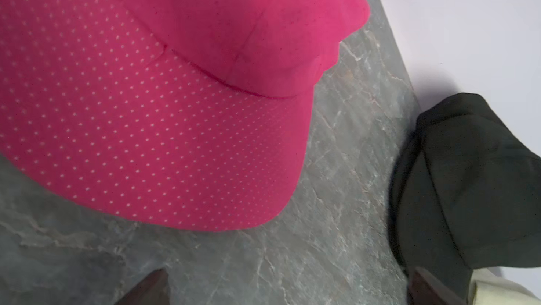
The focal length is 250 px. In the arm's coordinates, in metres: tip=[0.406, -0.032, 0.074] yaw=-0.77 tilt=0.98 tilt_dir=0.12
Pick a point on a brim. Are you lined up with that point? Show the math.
Brim: pixel (158, 146)
Where the gripper would land, going straight down: (209, 259)
Offset right in the image ≈ -0.037 m
Offset up in the image ≈ 0.051 m
Image right, in the arm's axes = (cos(yaw), sin(yaw)) = (cos(-0.77), sin(-0.77)) = (0.718, -0.696)
Image up, in the arm's axes = (-sin(yaw), cos(yaw)) = (0.696, 0.718)
Move = offset right × image right + offset up × image up = -0.037 × (0.718, -0.696) + 0.051 × (0.696, 0.718) = (0.009, 0.062) m
Goal = tip + move = (0.406, -0.032) + (0.009, 0.062) = (0.415, 0.030) m
Length of the move = √(0.009² + 0.062²) = 0.063 m
Lined up (within 0.02 m)? 0.063 ≥ 0.02, so no
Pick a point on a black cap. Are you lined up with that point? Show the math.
Black cap: pixel (474, 197)
Where the gripper would land, going straight down: (209, 259)
Offset right in the image ≈ 0.257 m
Offset up in the image ≈ 0.034 m
Image right, in the arm's axes = (cos(yaw), sin(yaw)) = (cos(-0.77), sin(-0.77)) = (0.718, -0.696)
Image up, in the arm's axes = (-sin(yaw), cos(yaw)) = (0.696, 0.718)
Move = offset right × image right + offset up × image up = 0.257 × (0.718, -0.696) + 0.034 × (0.696, 0.718) = (0.208, -0.154) m
Goal = tip + move = (0.406, -0.032) + (0.208, -0.154) = (0.614, -0.186) m
Length of the move = √(0.208² + (-0.154)²) = 0.259 m
Lined up (within 0.02 m)? 0.259 ≥ 0.02, so no
